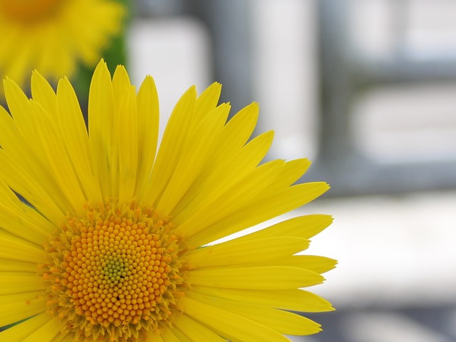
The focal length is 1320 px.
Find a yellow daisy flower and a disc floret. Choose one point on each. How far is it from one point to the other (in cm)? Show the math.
Yellow daisy flower: pixel (113, 280), depth ≈ 18.4 cm
Disc floret: pixel (115, 274), depth ≈ 18.4 cm
Offset across the image ≈ 0.1 cm
Depth offset = 18.4 - 18.4 = 0.0 cm
Total distance = √(offset across the image² + depth offset²) = √(0.1² + 0.0²) = 0.1 cm
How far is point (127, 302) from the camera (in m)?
0.183
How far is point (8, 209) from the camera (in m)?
0.177
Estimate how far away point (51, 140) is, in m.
0.172
